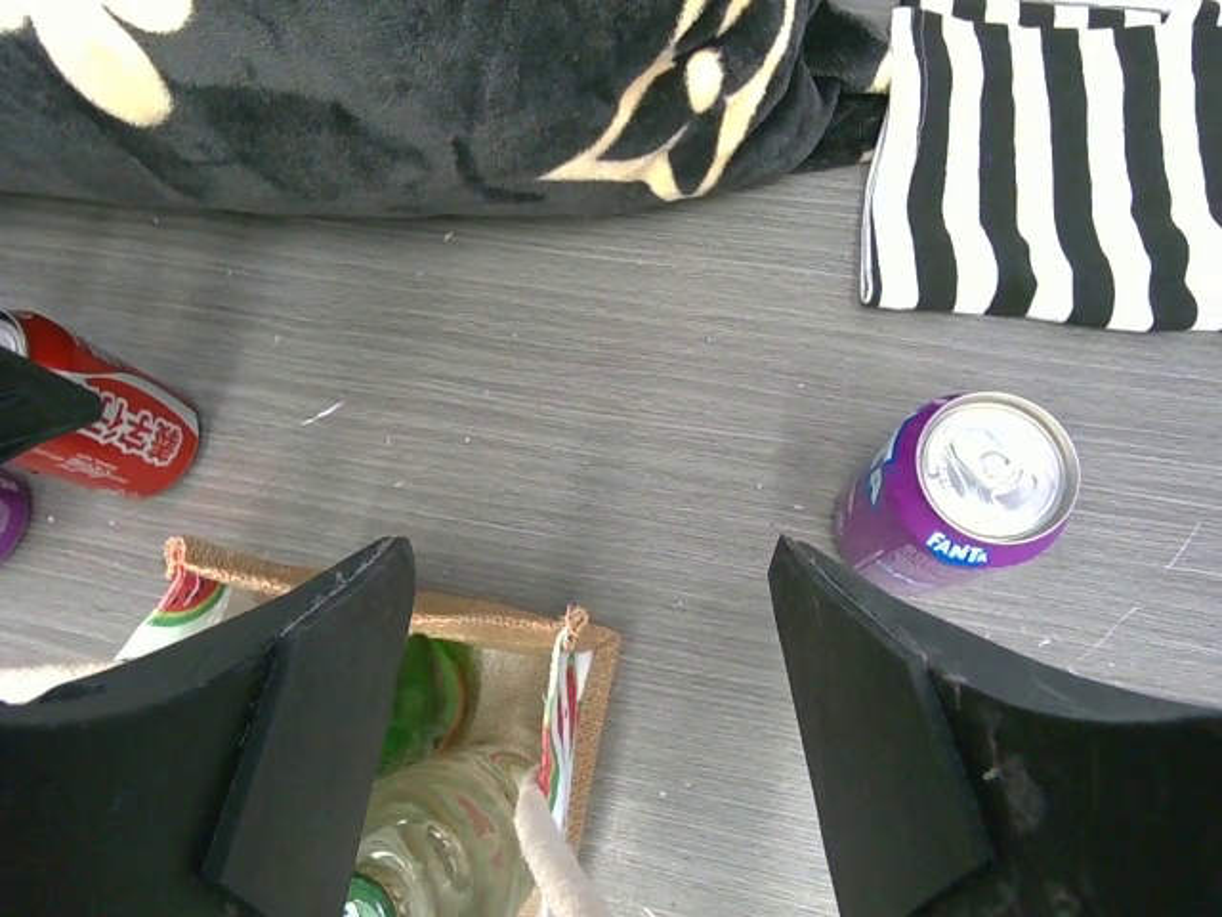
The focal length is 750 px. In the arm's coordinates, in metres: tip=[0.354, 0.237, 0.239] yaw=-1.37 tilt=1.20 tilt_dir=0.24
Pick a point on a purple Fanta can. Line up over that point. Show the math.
Purple Fanta can: pixel (959, 490)
Spot straight below the gripper: (643, 653)
Offset right in the image ≈ 0.114 m
Offset up in the image ≈ 0.043 m
Image right, in the arm's axes = (cos(yaw), sin(yaw)) = (cos(-1.37), sin(-1.37)) = (0.199, -0.980)
Image up, in the arm's axes = (-sin(yaw), cos(yaw)) = (0.980, 0.199)
Move = offset right × image right + offset up × image up = 0.114 × (0.199, -0.980) + 0.043 × (0.980, 0.199) = (0.065, -0.103) m
Target = tip + move = (0.354, 0.237) + (0.065, -0.103) = (0.419, 0.134) m
Length of the move = √(0.065² + (-0.103)²) = 0.122 m
Lined up before moving (within 0.02 m)? 0.122 ≥ 0.02, so no
